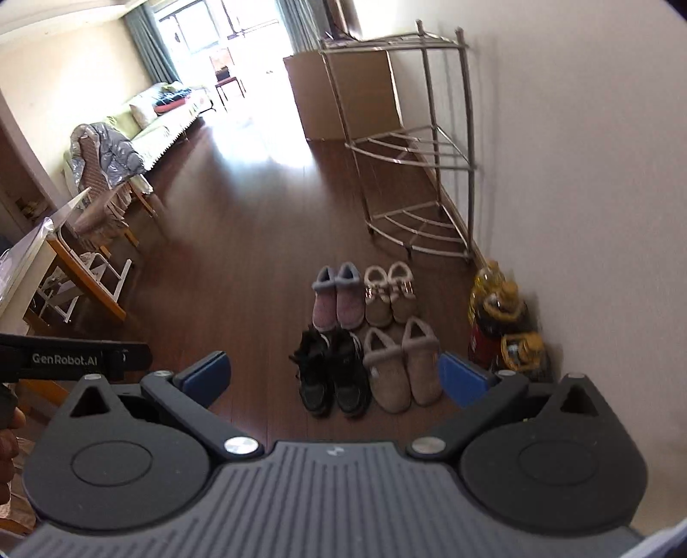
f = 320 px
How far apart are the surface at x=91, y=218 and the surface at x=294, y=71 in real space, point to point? Around 1.78 m, point to point.
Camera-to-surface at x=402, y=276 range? About 1.22 m.
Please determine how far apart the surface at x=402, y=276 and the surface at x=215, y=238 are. Close to 1.13 m.
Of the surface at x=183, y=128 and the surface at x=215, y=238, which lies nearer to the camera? Pretty sure it's the surface at x=215, y=238.
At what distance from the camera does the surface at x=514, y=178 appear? I'd say 0.72 m.
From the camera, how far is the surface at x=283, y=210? It's 1.79 m away.
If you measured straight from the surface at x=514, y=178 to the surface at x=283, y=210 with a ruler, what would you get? It's about 1.32 m.
